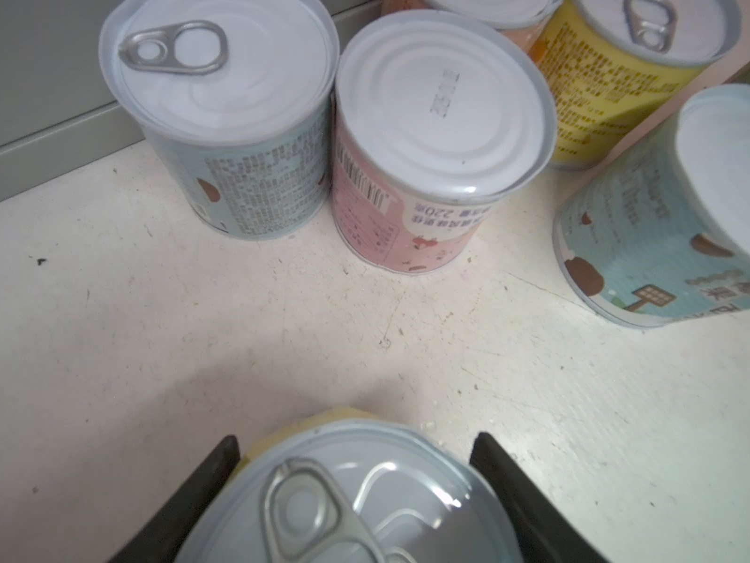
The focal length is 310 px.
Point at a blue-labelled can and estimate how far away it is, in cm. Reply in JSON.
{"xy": [675, 237], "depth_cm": 10.9}
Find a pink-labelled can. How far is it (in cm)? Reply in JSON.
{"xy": [447, 106], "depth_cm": 10.5}
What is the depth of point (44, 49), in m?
0.11
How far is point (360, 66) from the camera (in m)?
0.10
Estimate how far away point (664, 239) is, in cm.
11.2
